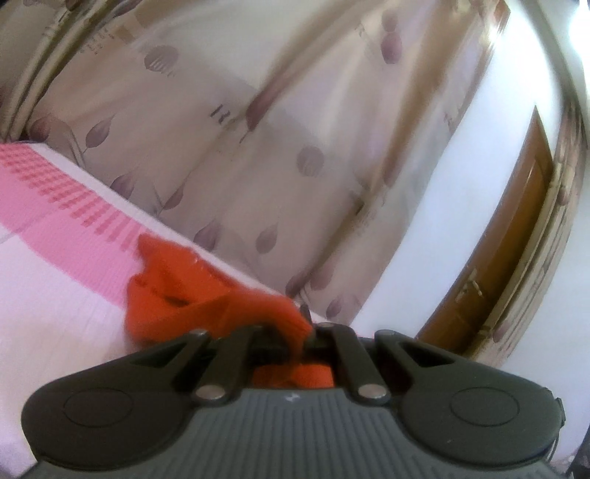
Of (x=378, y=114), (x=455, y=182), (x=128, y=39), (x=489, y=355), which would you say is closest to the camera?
(x=128, y=39)

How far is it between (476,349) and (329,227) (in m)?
1.124

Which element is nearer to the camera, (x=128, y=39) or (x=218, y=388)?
(x=218, y=388)

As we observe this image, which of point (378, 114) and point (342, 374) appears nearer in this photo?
point (342, 374)

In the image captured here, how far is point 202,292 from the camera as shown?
364mm

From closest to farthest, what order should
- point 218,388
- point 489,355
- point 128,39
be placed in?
point 218,388
point 128,39
point 489,355

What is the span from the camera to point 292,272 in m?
0.758

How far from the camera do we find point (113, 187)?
546 mm

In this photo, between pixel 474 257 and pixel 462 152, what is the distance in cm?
47.8

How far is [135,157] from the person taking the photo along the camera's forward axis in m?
0.546

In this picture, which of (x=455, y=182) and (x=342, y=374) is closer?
(x=342, y=374)

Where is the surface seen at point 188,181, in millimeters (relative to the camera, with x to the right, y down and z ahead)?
(-238, -144, 599)

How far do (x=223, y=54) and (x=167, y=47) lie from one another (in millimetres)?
143

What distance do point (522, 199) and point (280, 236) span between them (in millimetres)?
1320

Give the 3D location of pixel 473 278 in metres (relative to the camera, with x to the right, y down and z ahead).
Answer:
(0.844, 0.163, 1.063)

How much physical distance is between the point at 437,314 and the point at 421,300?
0.578ft

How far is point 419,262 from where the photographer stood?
91.4cm

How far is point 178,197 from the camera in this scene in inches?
23.73

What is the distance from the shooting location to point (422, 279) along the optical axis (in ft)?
3.101

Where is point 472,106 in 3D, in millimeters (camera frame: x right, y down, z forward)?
(702, -527, 796)

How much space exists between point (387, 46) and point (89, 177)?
0.893 meters

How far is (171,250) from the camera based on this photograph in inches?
16.16

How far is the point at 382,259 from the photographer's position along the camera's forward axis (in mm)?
818
